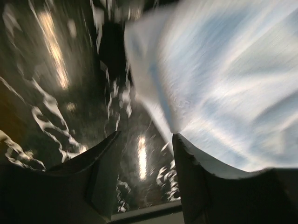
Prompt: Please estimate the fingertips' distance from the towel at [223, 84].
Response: about 96 mm

